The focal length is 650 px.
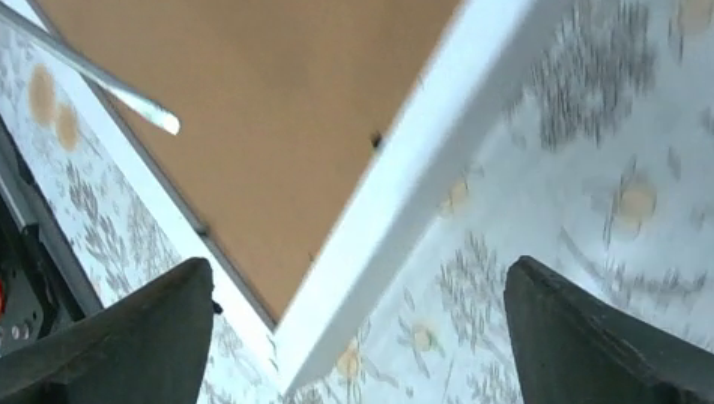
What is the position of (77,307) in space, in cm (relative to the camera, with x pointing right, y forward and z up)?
(-18.8, 43.8, -7.1)

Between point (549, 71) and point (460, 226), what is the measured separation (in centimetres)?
6.0

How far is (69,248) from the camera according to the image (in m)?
0.432

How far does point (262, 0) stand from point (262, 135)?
5.2cm

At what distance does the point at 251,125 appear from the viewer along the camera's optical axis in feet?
0.846

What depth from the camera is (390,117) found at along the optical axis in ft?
0.693

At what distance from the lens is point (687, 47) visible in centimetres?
17.0

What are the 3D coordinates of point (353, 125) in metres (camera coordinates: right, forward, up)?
(-0.001, 0.222, 0.026)

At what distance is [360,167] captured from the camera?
22.2cm

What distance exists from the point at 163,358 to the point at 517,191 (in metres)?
0.133

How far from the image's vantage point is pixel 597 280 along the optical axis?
0.193 meters

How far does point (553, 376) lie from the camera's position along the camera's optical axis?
11.0cm

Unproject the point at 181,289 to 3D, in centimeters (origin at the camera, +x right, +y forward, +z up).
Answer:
(-3.3, 12.2, -1.6)

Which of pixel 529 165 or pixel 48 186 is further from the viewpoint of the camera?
pixel 48 186

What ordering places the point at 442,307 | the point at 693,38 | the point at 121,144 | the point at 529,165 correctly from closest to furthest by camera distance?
the point at 693,38 < the point at 529,165 < the point at 442,307 < the point at 121,144

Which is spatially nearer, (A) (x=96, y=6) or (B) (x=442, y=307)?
(B) (x=442, y=307)

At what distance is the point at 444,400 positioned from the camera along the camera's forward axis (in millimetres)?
236

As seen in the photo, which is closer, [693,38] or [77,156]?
[693,38]

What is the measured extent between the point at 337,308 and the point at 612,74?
0.119m

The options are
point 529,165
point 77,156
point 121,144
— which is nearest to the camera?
point 529,165

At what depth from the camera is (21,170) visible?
1.536ft

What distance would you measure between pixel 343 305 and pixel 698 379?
162mm

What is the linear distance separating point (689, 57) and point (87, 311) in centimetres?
38.4
